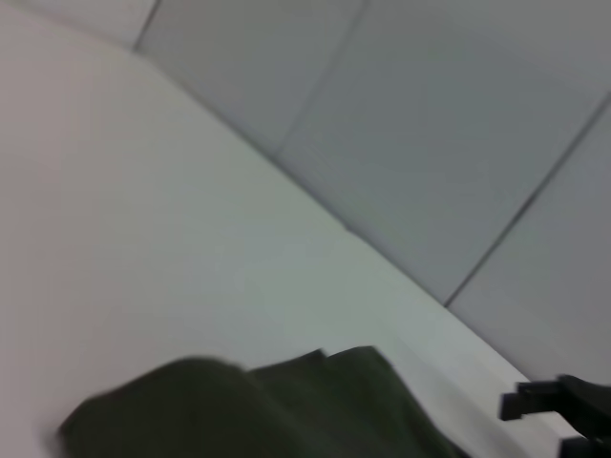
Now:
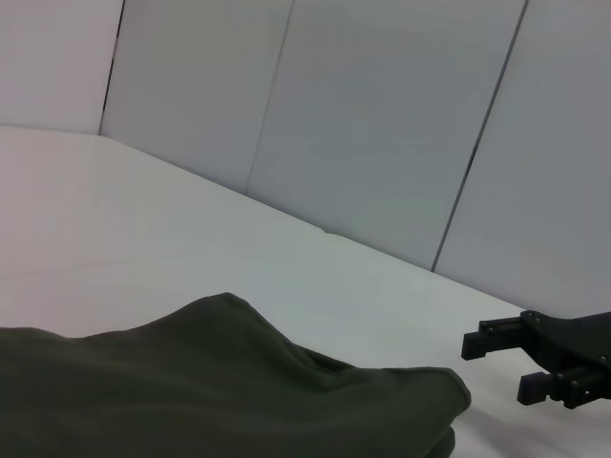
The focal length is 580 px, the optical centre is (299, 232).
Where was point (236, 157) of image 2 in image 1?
[275, 120]
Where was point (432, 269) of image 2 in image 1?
[447, 305]
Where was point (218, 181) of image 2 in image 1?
[248, 139]
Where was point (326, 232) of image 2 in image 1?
[348, 229]
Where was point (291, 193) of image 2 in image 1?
[323, 177]
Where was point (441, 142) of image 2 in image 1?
[501, 177]
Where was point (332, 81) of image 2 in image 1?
[405, 74]
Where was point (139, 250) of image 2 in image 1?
[159, 203]
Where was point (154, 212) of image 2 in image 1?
[180, 158]
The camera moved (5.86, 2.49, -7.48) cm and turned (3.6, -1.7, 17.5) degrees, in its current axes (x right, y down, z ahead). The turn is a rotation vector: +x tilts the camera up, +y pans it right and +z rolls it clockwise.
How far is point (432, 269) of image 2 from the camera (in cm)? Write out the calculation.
Same point in image 1: (447, 305)
Lens distortion: small
Corrected for the turn = (447, 305) rotated by (-3.6, 1.7, -17.5) degrees = (487, 291)
Parallax in x = 487 - 432 = 55 px
Pixels from centre = 487 - 299 = 188 px
Depth = (focal length · move right - pixels from centre · move ahead) / parallax = (580 · 5.86 - 188 · (-7.48)) / 55 = (3398.8 - (-1406.24)) / 55 = 4805.04 / 55 = 87.4 cm
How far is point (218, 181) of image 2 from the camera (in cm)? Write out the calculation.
Same point in image 1: (248, 139)
Lens distortion: small
Corrected for the turn = (248, 139) rotated by (-3.6, 1.7, -17.5) degrees = (246, 192)
Parallax in x = 246 - 218 = 28 px
Pixels from centre = 246 - 299 = -53 px
Depth = (focal length · move right - pixels from centre · move ahead) / parallax = (580 · 5.86 - (-53) · (-7.48)) / 28 = (3398.8 - 396.44) / 28 = 3002.36 / 28 = 107.2 cm
